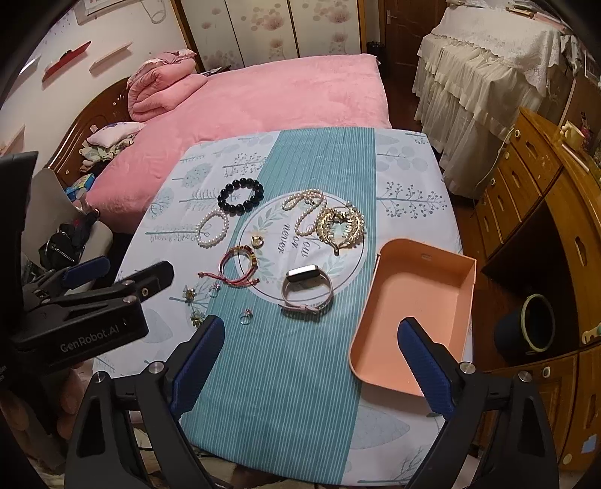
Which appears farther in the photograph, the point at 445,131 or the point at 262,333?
the point at 445,131

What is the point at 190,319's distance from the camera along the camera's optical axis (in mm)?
308

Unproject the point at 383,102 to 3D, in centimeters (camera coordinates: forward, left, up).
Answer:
(80.7, -32.1, 69.0)

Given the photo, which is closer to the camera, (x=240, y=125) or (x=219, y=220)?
(x=219, y=220)

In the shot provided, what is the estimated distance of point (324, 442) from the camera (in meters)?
0.209

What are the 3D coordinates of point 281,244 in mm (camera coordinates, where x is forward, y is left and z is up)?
(349, 44, 22)

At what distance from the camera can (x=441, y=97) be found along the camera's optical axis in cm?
100.6

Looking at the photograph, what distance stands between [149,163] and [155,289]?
43.21 inches

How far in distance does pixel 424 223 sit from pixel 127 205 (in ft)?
3.691

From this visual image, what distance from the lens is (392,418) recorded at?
0.213 meters

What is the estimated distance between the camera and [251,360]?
271 millimetres

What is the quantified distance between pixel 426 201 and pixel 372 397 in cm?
31.8

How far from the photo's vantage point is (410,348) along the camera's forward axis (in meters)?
0.099

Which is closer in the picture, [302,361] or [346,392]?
[346,392]

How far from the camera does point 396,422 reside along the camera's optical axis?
0.209 meters

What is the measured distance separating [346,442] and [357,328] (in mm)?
145

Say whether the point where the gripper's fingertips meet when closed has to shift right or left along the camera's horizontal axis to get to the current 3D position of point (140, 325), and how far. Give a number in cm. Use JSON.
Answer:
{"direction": "left", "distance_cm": 8.1}

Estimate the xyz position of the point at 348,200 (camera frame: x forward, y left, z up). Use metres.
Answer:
(0.374, -0.064, 0.099)

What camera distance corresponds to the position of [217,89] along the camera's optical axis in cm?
125.3

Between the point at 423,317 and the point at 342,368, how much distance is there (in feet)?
0.400

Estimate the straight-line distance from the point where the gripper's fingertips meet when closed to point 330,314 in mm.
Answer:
164

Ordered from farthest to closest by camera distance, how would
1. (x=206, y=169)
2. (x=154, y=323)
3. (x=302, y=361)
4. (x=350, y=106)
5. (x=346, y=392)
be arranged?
(x=350, y=106) > (x=206, y=169) > (x=154, y=323) > (x=302, y=361) > (x=346, y=392)

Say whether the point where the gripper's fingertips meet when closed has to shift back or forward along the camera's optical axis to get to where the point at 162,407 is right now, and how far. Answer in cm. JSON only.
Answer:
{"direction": "back", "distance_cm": 7.8}

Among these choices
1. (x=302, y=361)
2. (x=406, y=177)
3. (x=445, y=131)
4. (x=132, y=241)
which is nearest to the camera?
(x=302, y=361)

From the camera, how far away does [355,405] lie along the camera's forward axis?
0.229 meters

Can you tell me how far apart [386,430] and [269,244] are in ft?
1.013

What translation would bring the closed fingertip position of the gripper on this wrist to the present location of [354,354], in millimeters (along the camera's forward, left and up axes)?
(108, -48, -69)
